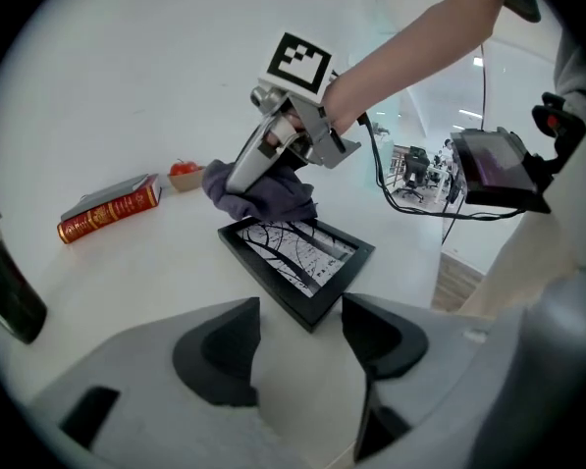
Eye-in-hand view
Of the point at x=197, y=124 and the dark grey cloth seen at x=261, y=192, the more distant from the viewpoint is the point at x=197, y=124.
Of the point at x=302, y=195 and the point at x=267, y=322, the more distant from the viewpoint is the point at x=302, y=195.
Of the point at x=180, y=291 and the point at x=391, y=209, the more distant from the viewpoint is the point at x=391, y=209.
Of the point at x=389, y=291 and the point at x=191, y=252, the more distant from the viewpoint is the point at x=191, y=252.
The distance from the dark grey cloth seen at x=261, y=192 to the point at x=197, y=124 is 0.43 metres.
